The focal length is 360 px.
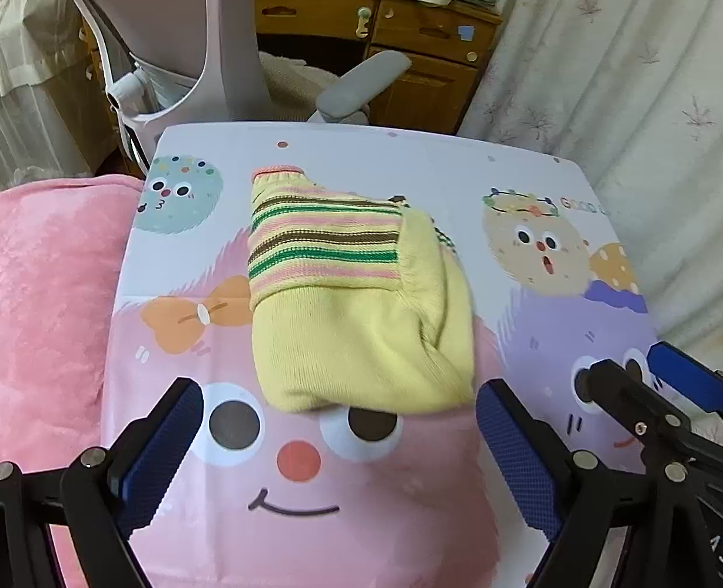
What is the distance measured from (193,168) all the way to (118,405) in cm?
27.3

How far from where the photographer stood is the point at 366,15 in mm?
737

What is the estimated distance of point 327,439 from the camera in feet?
0.90

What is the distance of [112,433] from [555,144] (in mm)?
956

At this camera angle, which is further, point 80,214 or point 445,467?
point 80,214

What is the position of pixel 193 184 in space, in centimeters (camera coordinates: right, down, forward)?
(-18.7, -12.3, 36.2)

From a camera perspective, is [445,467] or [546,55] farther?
[546,55]

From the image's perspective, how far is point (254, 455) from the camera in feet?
0.84

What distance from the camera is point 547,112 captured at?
76.1 centimetres

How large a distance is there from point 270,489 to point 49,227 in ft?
1.73

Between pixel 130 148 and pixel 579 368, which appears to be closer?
pixel 579 368

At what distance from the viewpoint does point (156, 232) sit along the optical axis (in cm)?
32.5

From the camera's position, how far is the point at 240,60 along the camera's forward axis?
350mm

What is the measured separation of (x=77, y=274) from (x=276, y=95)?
456 mm

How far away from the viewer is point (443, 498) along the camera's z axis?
0.27 meters

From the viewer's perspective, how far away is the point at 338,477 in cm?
26.1

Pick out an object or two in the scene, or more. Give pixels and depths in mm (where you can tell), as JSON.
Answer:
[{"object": "grey-pink office chair", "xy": [161, 15], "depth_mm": 307}, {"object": "white curtain", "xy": [662, 62]}, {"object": "wooden desk", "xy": [397, 26], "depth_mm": 773}, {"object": "yellow knit sweater", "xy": [361, 297], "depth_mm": 264}]

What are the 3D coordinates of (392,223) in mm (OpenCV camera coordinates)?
(25, -55, 278)
